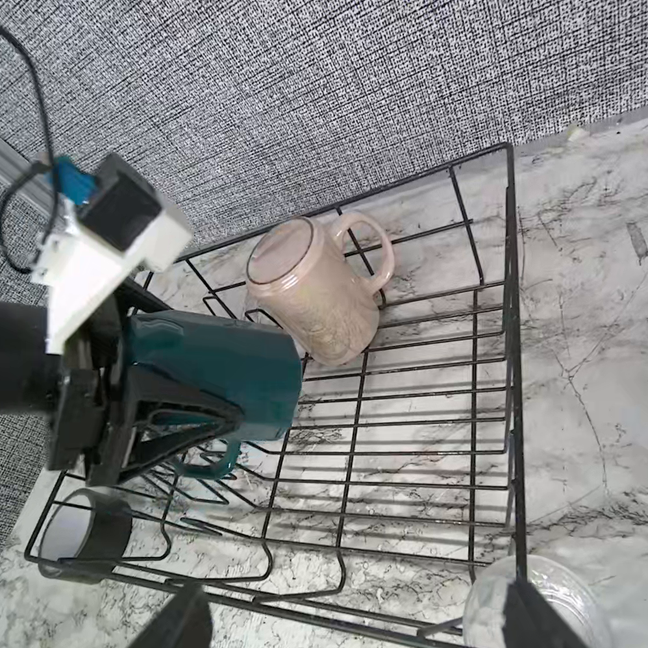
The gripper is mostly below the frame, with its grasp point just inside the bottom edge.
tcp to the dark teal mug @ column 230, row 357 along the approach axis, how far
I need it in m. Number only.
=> 0.179
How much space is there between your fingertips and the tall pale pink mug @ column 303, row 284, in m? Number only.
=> 0.301
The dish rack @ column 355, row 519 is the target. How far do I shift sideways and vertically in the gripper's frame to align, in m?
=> 0.002 to the left, then 0.204 down
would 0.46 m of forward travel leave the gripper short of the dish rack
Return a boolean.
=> False
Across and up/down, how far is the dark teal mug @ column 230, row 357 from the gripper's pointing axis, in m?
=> 0.079 to the left, then 0.029 down
